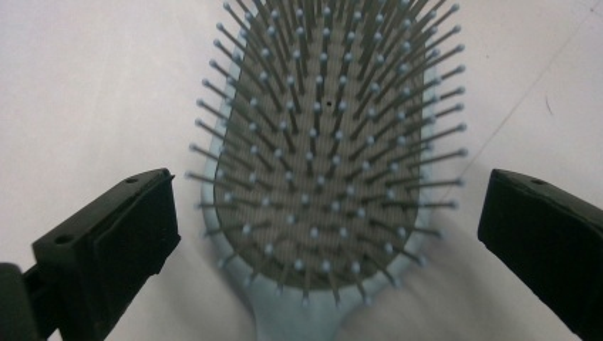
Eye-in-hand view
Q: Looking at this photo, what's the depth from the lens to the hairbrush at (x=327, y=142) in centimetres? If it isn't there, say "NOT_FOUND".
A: 10.7
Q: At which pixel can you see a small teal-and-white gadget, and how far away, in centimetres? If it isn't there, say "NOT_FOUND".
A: NOT_FOUND
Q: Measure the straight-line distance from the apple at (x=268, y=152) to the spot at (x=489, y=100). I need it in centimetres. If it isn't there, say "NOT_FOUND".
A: NOT_FOUND
